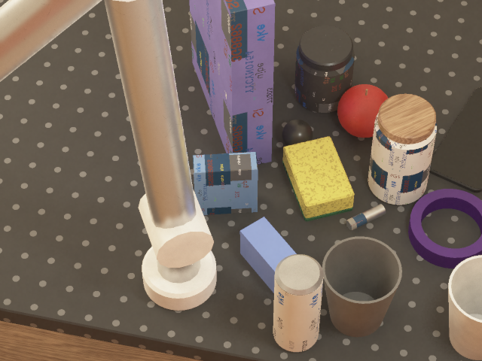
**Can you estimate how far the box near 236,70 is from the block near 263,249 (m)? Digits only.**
0.21

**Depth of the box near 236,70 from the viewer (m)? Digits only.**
1.55

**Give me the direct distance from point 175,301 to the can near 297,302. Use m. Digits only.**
0.18

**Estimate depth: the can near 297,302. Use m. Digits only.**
1.46

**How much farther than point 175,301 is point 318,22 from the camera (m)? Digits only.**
0.29

